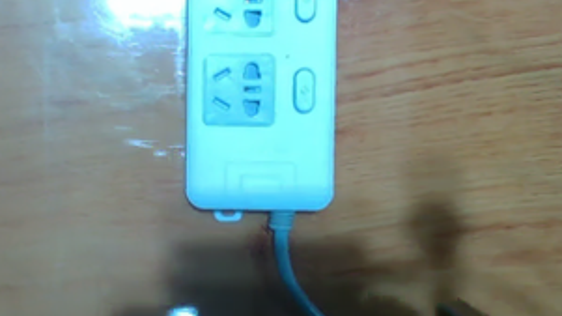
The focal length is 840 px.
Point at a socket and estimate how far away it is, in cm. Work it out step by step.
Pixel: (239, 75)
Edges: (204, 90), (273, 90)
Apparent size = 273 − 204 = 69 px
Physical size ≈ 3.2 cm
Depth = focal length × physical size ÷ apparent size = 840 × 3.2 ÷ 69 = 39.0 cm
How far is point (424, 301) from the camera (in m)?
0.432
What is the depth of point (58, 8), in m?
0.424
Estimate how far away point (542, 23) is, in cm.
42.4
